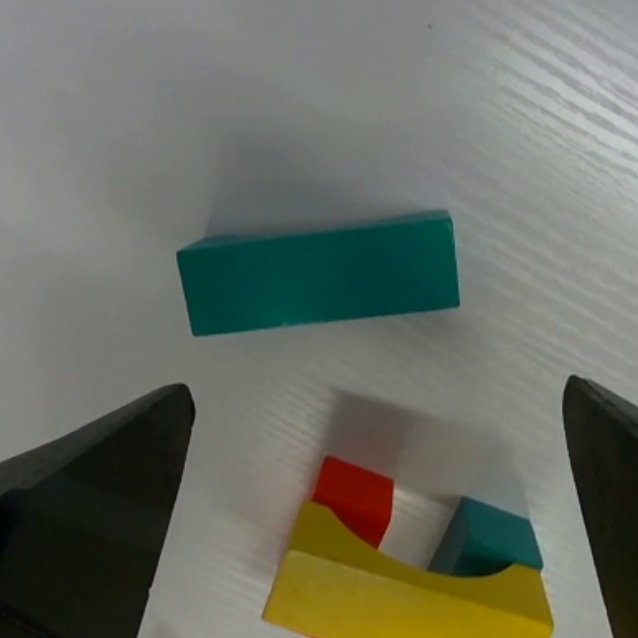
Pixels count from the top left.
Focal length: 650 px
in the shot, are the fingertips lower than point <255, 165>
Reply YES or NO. YES.
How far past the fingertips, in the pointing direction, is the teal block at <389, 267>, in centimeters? 3.9cm in the pointing direction.
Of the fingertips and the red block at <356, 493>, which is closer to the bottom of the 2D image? The red block at <356, 493> is nearer the bottom of the 2D image than the fingertips.
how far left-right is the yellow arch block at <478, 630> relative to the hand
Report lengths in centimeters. I'd say 2.7cm right.
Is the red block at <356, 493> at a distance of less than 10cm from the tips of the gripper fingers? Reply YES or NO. YES
